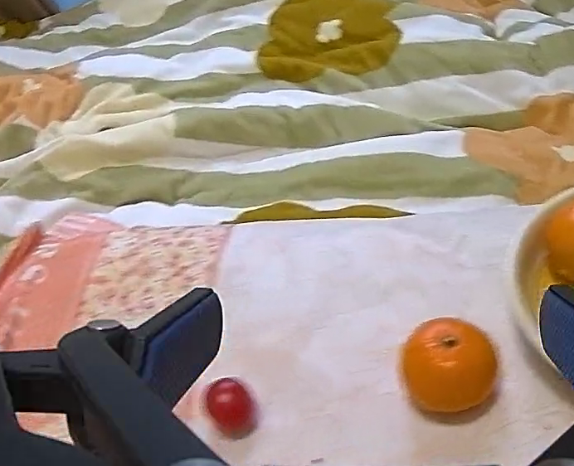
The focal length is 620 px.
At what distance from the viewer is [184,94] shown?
99.8 cm

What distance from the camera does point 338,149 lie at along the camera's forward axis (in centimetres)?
83.5

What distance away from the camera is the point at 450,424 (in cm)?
34.0

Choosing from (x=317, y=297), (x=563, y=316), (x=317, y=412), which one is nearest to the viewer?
(x=563, y=316)

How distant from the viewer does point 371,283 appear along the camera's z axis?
431 mm

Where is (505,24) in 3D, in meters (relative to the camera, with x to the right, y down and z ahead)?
(0.384, -0.369, 1.008)

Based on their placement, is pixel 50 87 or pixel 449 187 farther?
pixel 50 87

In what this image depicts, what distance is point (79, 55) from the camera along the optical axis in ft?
3.841

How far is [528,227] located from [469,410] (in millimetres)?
131

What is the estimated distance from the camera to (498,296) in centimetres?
39.9

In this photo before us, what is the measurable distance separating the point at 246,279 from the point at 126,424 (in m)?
0.376

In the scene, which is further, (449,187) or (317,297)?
(449,187)

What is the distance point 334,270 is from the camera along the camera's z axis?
0.447 m

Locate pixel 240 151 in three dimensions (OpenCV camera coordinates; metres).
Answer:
(-0.067, -0.116, 0.889)

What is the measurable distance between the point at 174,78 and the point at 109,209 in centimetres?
29.4

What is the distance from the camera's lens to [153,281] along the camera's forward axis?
0.470 m

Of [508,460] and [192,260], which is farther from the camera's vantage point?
[192,260]

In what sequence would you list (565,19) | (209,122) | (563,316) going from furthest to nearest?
(565,19)
(209,122)
(563,316)

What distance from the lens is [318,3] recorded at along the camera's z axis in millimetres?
1061

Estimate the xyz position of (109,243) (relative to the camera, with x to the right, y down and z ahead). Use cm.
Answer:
(-15.0, 1.1, 50.9)

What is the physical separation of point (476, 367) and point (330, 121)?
60.4cm

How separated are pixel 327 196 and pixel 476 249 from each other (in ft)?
1.204

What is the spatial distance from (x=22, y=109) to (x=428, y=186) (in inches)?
28.45
